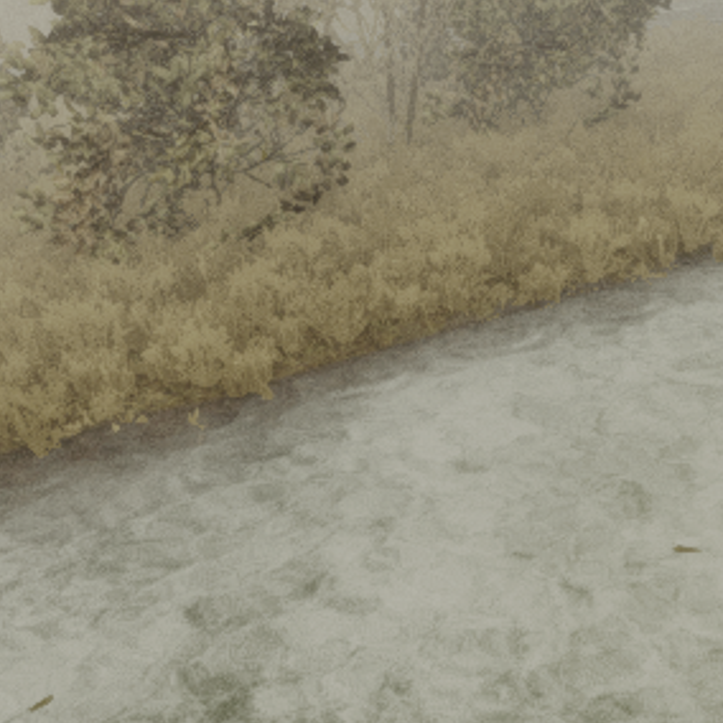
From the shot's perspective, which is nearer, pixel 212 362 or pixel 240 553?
pixel 240 553

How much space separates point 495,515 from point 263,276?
3.13 m

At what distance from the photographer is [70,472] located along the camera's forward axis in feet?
19.6

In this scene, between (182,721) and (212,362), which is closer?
(182,721)

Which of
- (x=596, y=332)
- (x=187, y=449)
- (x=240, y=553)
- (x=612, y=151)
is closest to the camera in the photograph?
(x=240, y=553)

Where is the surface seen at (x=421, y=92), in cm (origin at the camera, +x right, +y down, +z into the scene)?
(128, -557, 1628)

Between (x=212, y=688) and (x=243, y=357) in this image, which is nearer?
(x=212, y=688)

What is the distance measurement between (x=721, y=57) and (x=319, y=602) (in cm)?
1667

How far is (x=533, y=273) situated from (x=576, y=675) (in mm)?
4148

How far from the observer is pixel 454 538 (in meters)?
5.11

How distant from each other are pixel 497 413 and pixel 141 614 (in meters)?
2.77

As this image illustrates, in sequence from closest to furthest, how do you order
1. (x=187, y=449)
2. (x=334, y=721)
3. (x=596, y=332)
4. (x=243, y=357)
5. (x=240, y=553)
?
(x=334, y=721) → (x=240, y=553) → (x=187, y=449) → (x=243, y=357) → (x=596, y=332)

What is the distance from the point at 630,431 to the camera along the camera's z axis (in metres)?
5.81

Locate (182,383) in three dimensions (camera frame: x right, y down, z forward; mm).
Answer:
(-1408, 139, 6874)

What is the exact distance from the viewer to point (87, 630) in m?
4.82

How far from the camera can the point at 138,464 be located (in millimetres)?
6000

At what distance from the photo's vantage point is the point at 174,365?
6.86 meters

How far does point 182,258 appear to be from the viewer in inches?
328

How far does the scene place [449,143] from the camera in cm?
1166

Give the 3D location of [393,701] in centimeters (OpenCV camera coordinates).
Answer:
(19, 167, 425)

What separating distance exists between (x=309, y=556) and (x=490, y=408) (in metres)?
1.89

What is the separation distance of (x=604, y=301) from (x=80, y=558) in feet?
15.8

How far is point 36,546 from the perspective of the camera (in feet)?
17.8
